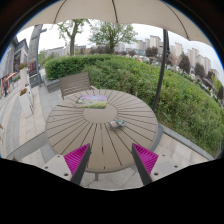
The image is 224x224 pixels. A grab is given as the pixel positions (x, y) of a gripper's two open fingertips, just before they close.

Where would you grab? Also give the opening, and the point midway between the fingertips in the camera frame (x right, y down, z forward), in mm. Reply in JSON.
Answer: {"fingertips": [[112, 120], [118, 129]], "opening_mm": 84, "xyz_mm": [20, 81, 531]}

